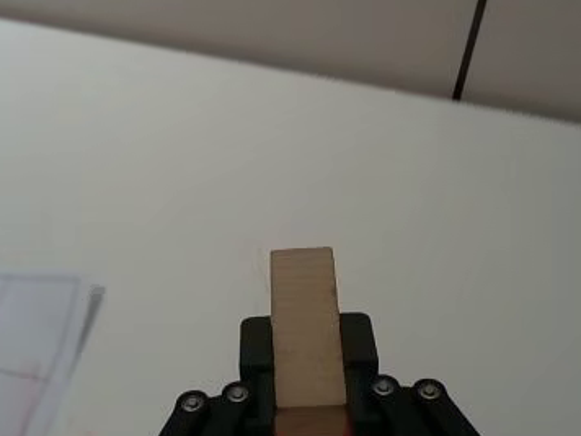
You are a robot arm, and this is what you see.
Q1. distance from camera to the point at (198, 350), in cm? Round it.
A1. Maybe 26 cm.

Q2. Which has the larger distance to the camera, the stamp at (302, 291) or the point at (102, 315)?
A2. The point at (102, 315) is more distant.

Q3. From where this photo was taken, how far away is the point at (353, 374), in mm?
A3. It's roughly 157 mm from the lens.

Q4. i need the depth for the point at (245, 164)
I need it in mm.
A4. Estimated at 321 mm.

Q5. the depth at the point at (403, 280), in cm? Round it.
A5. That's 29 cm.

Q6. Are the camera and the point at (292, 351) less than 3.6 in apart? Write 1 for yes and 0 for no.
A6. 0

